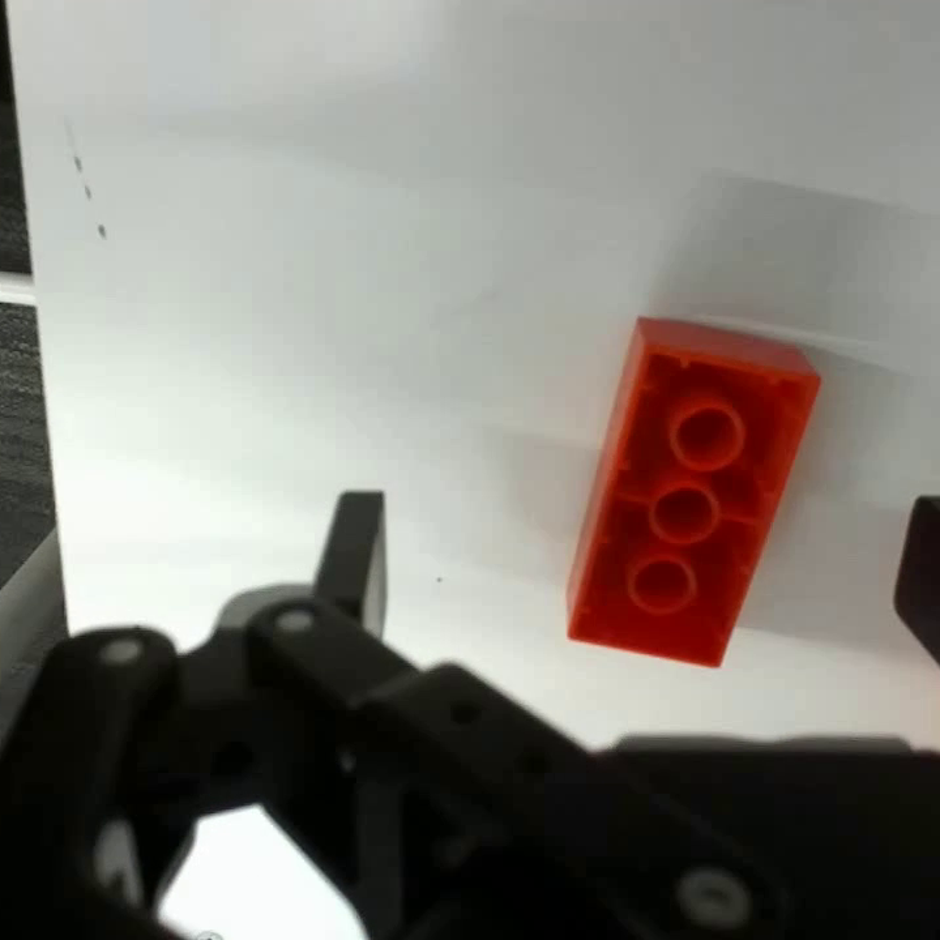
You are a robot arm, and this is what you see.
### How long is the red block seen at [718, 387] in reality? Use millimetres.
About 66 mm, I think.

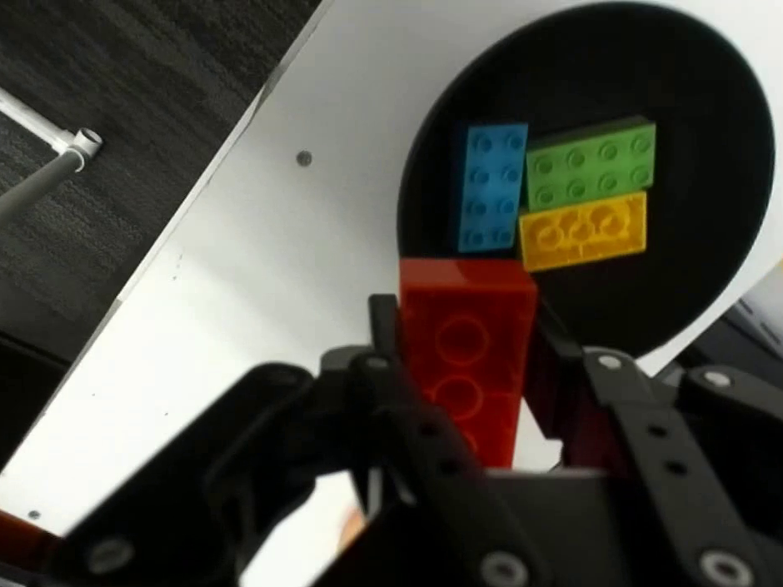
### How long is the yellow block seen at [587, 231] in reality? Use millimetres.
About 63 mm, I think.

